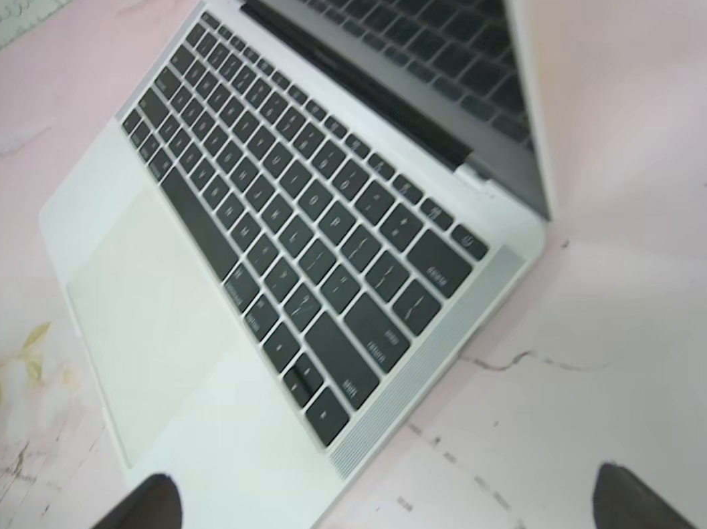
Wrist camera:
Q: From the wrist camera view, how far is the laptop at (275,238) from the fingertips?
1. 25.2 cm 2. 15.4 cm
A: 2
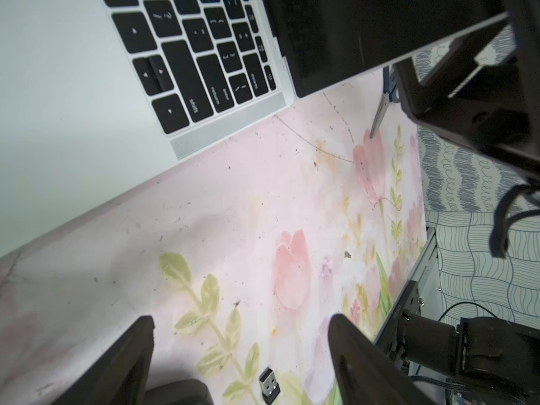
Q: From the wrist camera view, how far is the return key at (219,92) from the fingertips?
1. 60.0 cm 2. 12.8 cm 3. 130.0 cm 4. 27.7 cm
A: 2
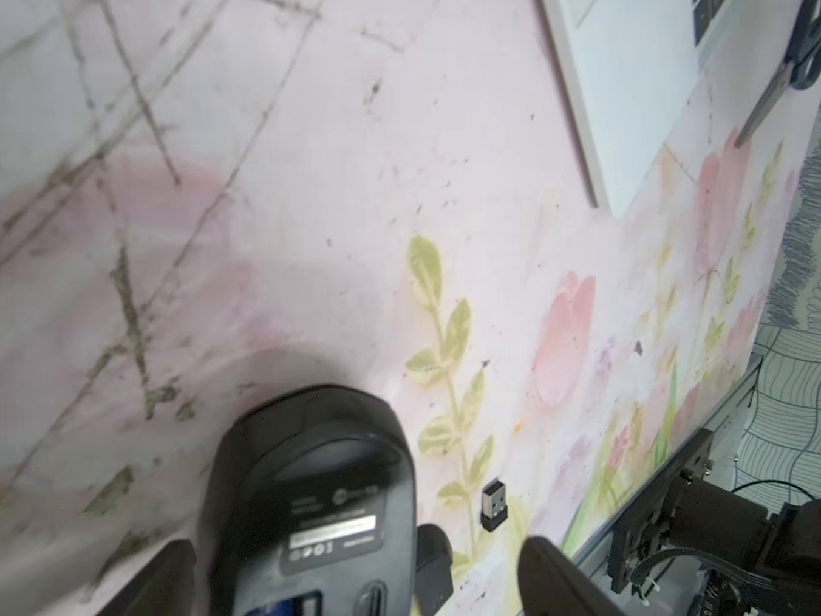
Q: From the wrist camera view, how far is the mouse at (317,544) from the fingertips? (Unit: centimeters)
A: 1.0 cm
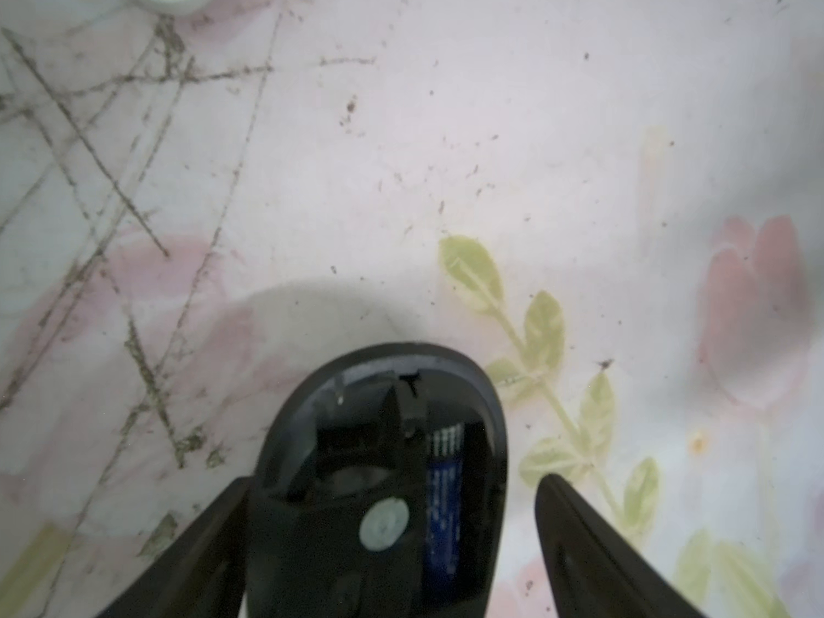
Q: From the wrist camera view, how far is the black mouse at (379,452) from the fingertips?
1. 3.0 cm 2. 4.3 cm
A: 1
